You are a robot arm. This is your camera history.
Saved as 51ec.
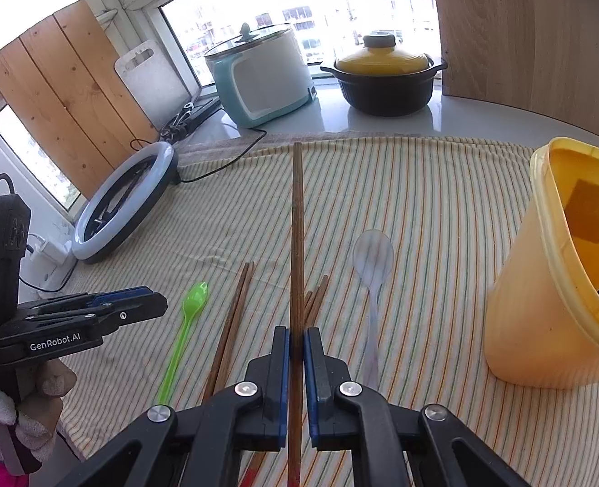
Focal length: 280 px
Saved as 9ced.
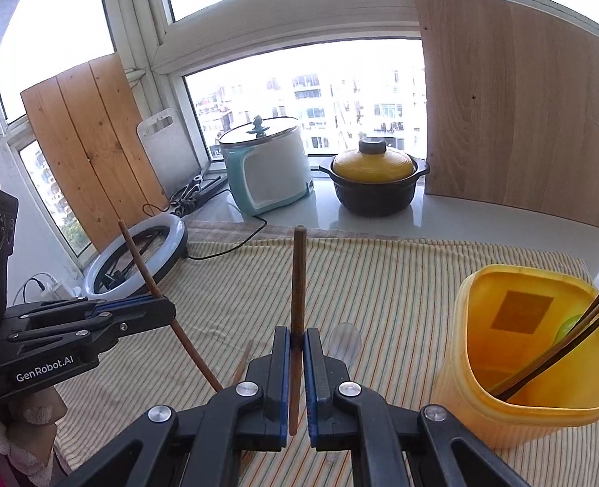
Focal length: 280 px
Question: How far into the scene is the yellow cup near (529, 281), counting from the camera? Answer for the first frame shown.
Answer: About 101 millimeters

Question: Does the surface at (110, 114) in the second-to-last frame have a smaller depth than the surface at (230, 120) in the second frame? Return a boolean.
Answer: True

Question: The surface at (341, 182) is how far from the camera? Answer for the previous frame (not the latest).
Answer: About 312 millimeters

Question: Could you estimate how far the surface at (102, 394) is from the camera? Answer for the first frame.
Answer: About 222 millimeters

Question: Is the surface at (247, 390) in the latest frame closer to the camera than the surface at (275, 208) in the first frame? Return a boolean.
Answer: True

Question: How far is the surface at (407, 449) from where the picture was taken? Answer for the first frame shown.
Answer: About 60 millimeters

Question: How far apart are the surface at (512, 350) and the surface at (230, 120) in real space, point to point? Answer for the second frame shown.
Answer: About 771 millimeters

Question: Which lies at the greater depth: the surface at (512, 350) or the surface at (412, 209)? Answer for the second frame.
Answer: The surface at (412, 209)

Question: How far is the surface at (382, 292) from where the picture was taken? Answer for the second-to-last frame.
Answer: About 223 millimeters

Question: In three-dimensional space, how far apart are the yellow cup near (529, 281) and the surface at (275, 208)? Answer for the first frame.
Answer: About 260 millimeters

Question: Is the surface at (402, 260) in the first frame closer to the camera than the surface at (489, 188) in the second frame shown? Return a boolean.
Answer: True

